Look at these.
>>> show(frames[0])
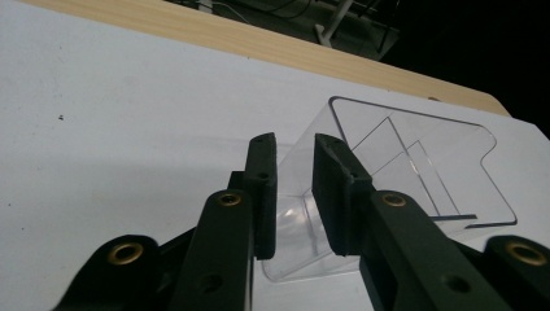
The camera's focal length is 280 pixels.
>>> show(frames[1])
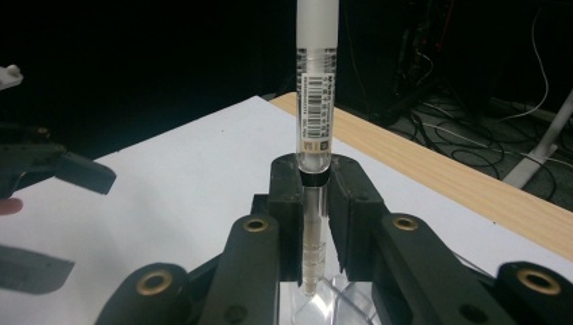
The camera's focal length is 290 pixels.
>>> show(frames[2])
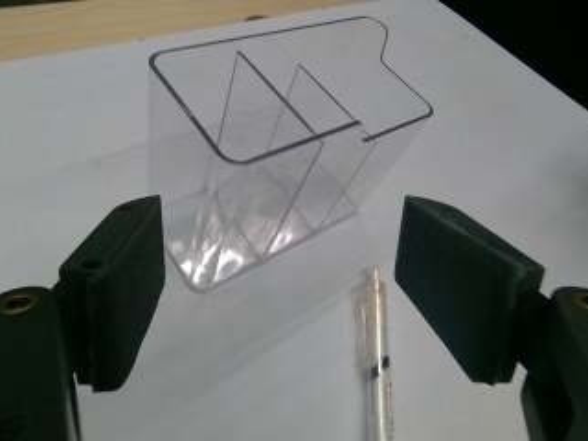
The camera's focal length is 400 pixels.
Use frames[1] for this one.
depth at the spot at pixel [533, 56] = 53.7 inches
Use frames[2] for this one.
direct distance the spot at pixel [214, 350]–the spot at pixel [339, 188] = 4.0 inches
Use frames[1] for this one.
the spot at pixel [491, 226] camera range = 11.1 inches
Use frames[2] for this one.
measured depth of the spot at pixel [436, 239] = 3.7 inches
